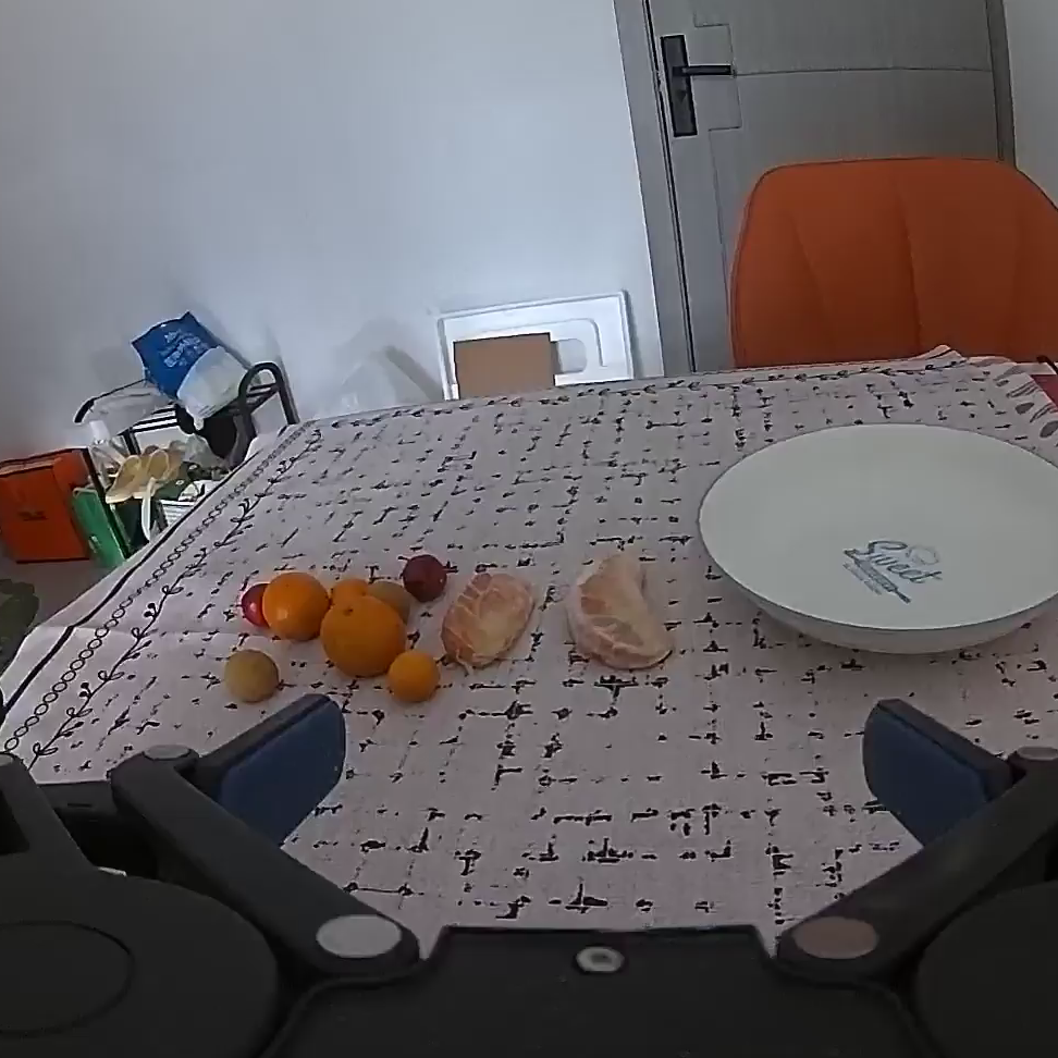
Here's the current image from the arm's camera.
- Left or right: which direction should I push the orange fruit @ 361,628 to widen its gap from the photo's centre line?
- left
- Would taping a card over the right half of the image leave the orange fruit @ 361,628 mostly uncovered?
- yes
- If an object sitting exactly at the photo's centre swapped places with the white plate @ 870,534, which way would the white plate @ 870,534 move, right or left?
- left
